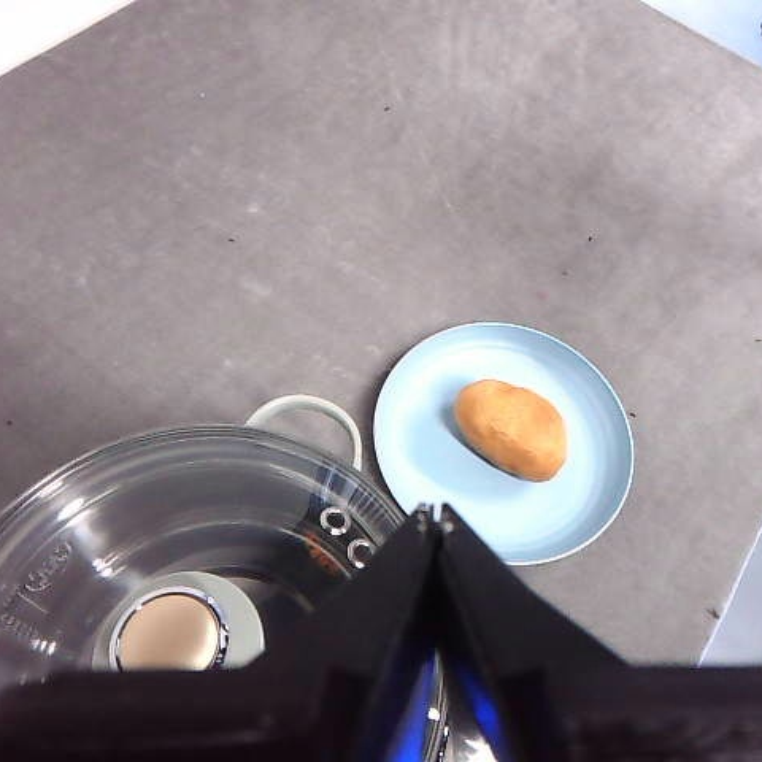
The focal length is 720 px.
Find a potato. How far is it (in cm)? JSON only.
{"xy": [510, 429], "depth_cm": 51.1}
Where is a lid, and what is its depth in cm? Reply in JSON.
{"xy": [57, 558], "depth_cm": 37.0}
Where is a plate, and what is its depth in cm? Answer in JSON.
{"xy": [424, 429], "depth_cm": 56.1}
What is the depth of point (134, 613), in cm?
30.0
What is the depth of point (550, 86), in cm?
78.2
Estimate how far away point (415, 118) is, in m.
0.73
